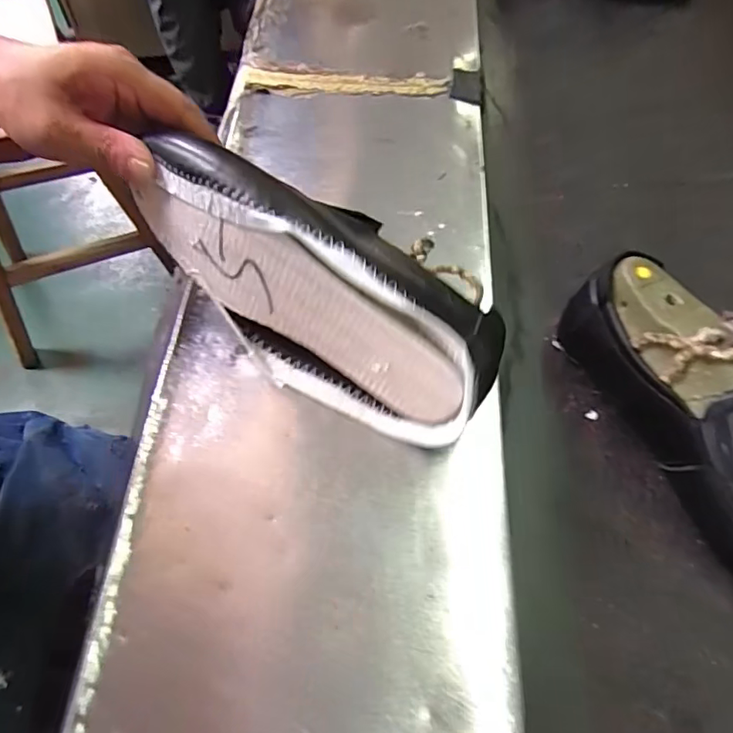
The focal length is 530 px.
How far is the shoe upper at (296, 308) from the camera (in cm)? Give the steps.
Edge pixels: (133, 191), (498, 374)
True size ≈ 24.2 cm
Apparent size = √((498 - 133)² + (374 - 191)²) = 408 px
Distance from the camera = focal length · true size / apparent size = 530 · 24.2 / 408 = 31.4 cm
